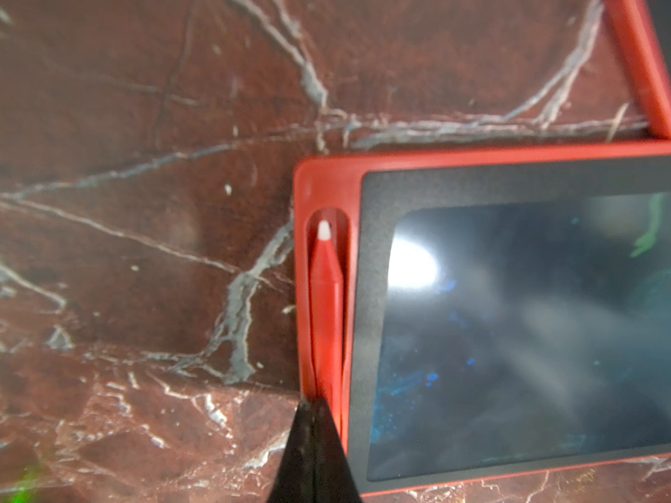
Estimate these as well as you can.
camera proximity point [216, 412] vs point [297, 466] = point [297, 466]
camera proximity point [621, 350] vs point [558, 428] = point [621, 350]
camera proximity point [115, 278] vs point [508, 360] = point [115, 278]
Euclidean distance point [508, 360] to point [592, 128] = 6.9 centimeters
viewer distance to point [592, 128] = 7.1 centimeters
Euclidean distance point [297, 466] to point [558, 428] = 12.4 centimeters
